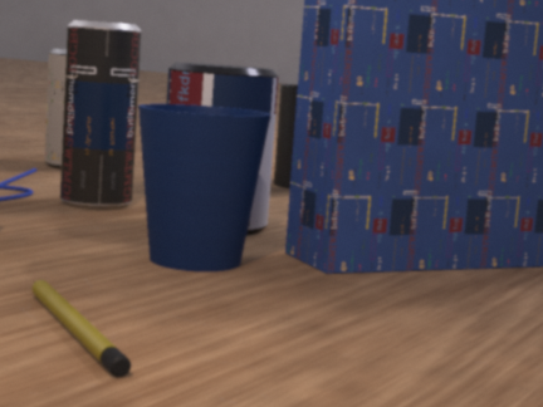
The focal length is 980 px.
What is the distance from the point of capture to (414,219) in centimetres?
57.1

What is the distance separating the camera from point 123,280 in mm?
503

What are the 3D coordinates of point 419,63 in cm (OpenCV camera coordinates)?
(8.4, -7.9, 55.4)

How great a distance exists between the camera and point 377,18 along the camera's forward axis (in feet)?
1.765

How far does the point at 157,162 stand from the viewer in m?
0.526

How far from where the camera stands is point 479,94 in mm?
575

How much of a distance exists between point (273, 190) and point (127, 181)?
190 millimetres

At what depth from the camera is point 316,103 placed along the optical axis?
563mm

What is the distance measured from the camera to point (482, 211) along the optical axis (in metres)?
0.591

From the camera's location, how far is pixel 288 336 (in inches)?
16.86

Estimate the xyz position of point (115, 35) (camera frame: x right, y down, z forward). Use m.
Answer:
(-0.110, -0.118, 0.680)

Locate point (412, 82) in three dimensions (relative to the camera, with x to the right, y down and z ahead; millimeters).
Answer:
(80, -69, 555)

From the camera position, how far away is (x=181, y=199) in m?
0.524
